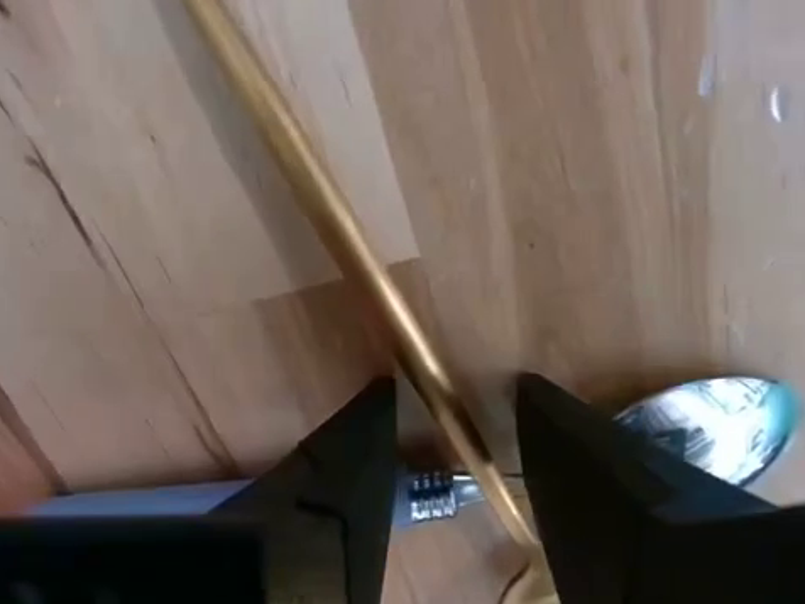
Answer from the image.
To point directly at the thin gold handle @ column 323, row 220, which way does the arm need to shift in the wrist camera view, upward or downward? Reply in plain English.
To point straight at the thin gold handle @ column 323, row 220, the robot's hand shifts in its camera picture up.
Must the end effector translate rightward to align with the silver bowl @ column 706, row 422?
yes
